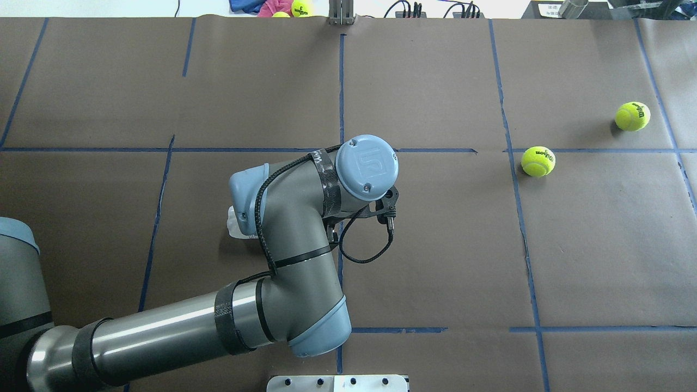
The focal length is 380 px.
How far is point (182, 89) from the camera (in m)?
0.953
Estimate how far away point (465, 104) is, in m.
0.943
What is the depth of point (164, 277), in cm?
79.0
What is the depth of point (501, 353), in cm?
74.0
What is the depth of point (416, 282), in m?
0.789
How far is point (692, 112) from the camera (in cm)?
93.6
